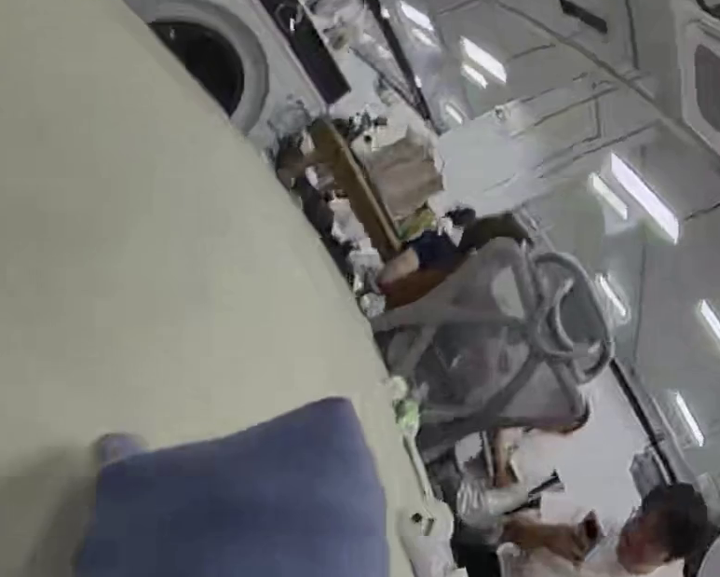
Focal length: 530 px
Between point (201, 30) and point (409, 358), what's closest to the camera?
point (201, 30)
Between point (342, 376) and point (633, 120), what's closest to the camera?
point (342, 376)
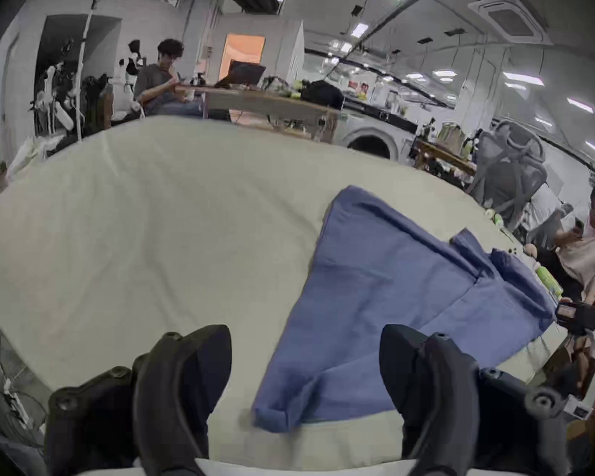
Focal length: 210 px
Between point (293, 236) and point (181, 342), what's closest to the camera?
point (181, 342)
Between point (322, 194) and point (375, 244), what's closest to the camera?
point (375, 244)
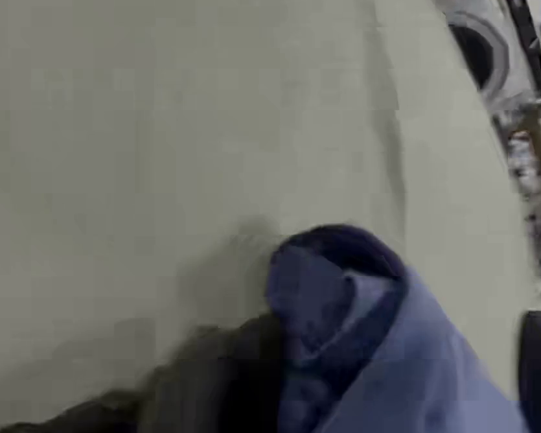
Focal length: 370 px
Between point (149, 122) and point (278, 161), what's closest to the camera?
point (149, 122)
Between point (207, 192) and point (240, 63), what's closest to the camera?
point (207, 192)
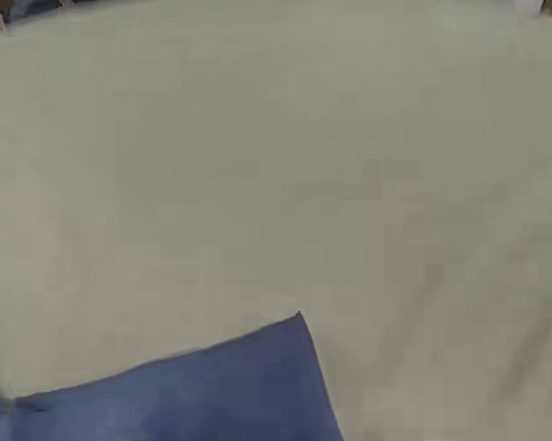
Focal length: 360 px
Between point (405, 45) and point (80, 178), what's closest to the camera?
point (80, 178)
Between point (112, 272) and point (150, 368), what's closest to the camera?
point (150, 368)
